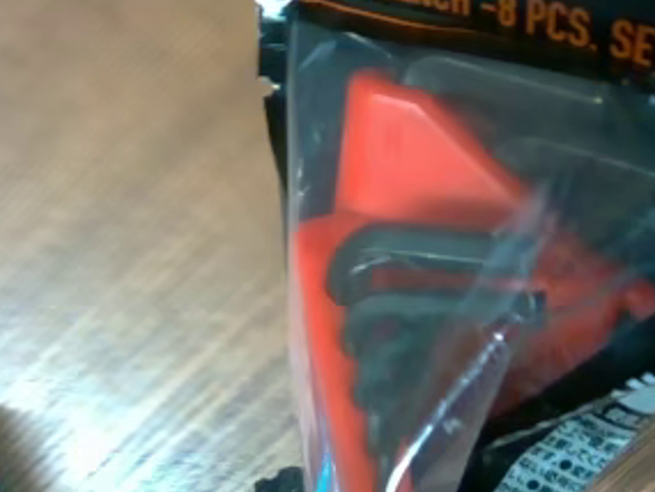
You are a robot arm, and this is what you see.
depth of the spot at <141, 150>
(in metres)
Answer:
Approx. 0.188 m
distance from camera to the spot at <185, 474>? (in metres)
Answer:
Approx. 0.186 m
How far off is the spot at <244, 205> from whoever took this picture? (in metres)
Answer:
Approx. 0.184 m
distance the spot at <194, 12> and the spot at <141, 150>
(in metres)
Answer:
Approx. 0.036 m
